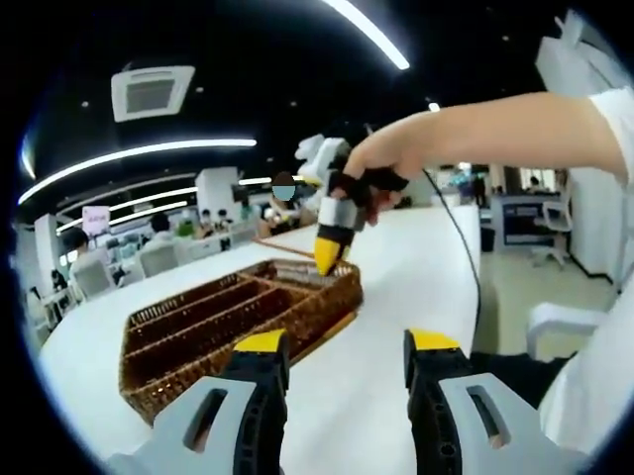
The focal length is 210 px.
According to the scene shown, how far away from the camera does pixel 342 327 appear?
24.5cm

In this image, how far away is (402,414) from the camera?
0.111m

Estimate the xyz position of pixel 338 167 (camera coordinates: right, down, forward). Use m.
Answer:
(0.000, -0.098, 0.257)

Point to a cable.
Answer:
(466, 247)

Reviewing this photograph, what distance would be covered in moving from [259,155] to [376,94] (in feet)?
9.108

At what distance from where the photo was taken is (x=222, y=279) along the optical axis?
369 millimetres

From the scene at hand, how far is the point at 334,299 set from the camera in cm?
25.8

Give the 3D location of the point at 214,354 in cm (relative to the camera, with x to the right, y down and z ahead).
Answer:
(-10.3, 9.2, 13.4)

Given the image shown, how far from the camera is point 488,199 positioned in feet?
9.267

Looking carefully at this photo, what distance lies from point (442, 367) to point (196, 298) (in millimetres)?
406

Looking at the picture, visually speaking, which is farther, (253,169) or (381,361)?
(253,169)

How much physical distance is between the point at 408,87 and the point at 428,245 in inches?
127.45

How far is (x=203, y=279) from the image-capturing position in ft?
1.816

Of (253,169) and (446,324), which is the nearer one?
(446,324)

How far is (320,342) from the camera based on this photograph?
0.219 metres

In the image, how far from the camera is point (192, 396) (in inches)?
1.91

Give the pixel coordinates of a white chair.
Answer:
(555, 322)

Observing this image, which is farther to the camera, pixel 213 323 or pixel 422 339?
pixel 213 323

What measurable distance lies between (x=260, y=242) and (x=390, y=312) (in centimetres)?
103.3
